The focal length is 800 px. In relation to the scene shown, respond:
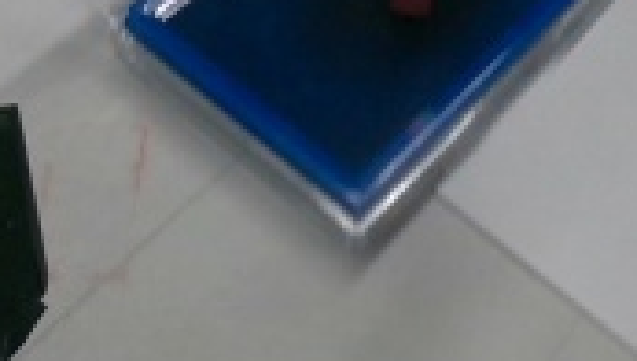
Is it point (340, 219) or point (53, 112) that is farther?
point (53, 112)

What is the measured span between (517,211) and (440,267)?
0.026 m

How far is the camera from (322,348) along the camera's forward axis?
0.186 metres

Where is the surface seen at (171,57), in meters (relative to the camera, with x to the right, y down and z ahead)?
(-0.037, -0.031, 0.206)

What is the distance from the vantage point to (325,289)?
19.3 cm

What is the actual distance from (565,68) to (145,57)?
4.53 inches

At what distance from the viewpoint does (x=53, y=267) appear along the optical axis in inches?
7.65

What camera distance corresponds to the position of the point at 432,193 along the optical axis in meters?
0.205

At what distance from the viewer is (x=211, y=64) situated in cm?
20.6

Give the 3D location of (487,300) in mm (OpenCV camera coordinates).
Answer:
(41, 29, 191)

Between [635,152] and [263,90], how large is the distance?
0.331ft

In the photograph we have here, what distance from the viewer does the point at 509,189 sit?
0.673 ft

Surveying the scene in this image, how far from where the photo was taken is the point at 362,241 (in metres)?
0.198

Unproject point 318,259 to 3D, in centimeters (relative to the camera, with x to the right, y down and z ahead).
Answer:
(0.0, 2.0, 19.7)

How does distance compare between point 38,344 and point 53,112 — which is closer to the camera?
point 38,344

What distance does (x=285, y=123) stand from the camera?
0.647ft

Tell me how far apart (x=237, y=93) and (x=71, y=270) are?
2.29 inches

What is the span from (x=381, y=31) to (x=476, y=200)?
51 millimetres

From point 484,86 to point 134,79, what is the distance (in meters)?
0.094

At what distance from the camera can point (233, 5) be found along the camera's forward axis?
0.215 metres
